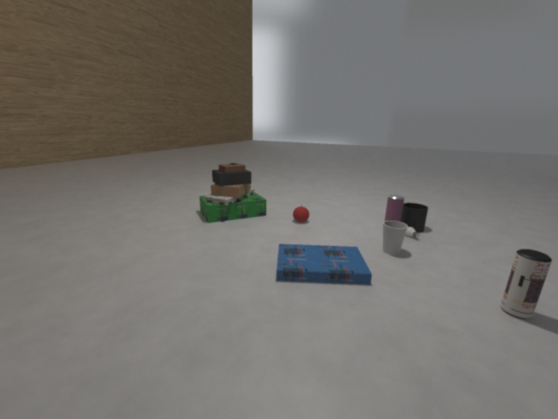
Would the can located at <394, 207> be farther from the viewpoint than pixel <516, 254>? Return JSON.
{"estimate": true}
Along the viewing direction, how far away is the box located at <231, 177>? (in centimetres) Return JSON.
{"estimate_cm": 106.7}
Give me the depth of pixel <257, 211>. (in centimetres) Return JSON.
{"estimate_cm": 112.9}
